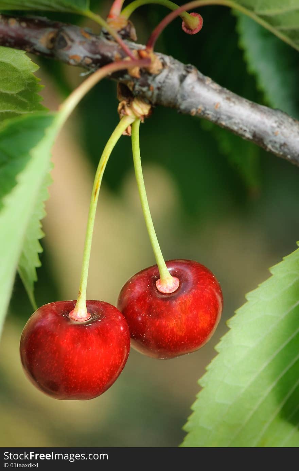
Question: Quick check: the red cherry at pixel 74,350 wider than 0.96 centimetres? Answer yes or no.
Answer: yes

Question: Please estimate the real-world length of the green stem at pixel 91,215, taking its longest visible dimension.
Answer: about 4.3 centimetres

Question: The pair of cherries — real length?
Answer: about 4.5 centimetres

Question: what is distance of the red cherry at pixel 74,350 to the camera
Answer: about 14.5 centimetres

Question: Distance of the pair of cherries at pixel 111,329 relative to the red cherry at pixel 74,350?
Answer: about 0.9 centimetres

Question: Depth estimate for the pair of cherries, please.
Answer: about 14.8 centimetres

